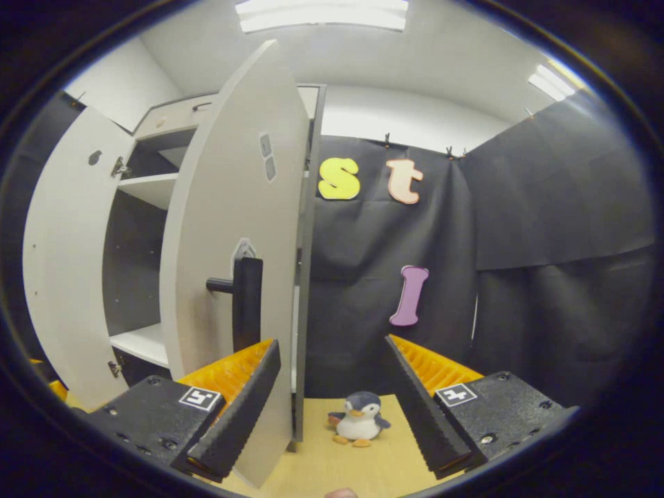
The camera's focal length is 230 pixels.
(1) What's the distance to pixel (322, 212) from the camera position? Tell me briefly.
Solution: It's roughly 0.931 m from the lens.
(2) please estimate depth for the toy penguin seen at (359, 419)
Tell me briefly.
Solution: Maybe 0.438 m.
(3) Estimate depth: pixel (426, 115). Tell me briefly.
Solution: It's 1.071 m away.
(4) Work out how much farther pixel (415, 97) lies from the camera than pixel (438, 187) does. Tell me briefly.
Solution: Looks like 0.171 m.
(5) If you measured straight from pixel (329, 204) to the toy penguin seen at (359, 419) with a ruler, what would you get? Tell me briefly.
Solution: They're about 0.913 m apart.
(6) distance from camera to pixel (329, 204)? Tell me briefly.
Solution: About 0.940 m.
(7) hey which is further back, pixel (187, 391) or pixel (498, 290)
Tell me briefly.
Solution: I'd go with pixel (498, 290).
